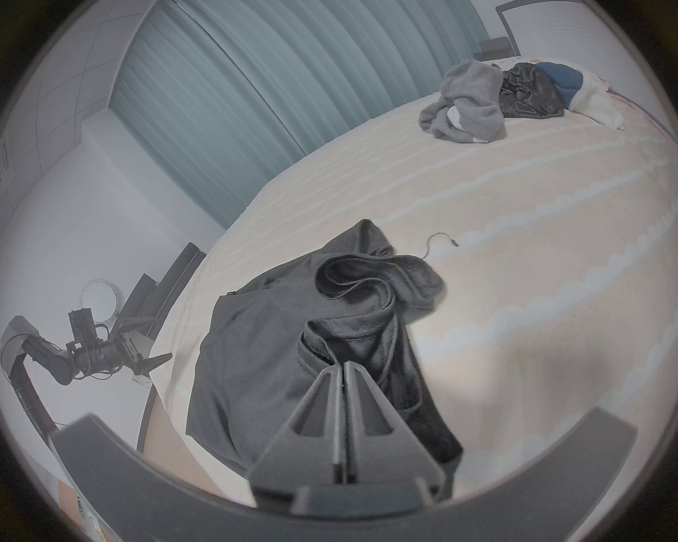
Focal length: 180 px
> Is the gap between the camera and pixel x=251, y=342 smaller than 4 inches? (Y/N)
N
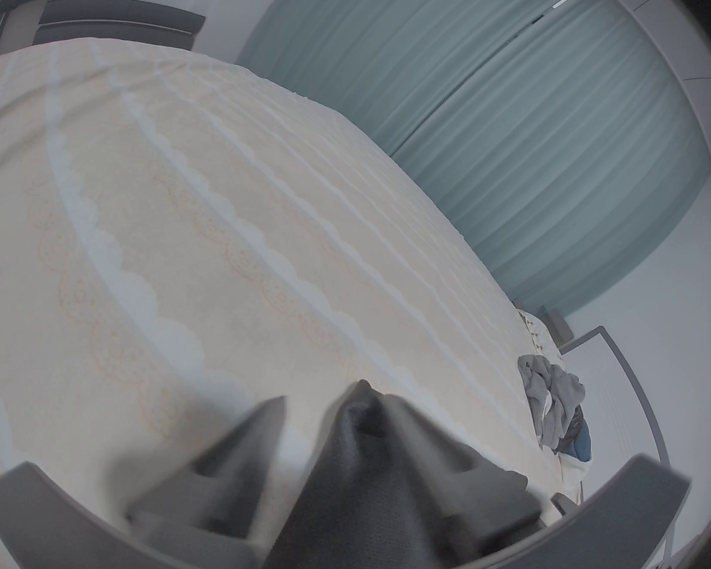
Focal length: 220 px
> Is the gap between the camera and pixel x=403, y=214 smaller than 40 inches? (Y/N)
Y
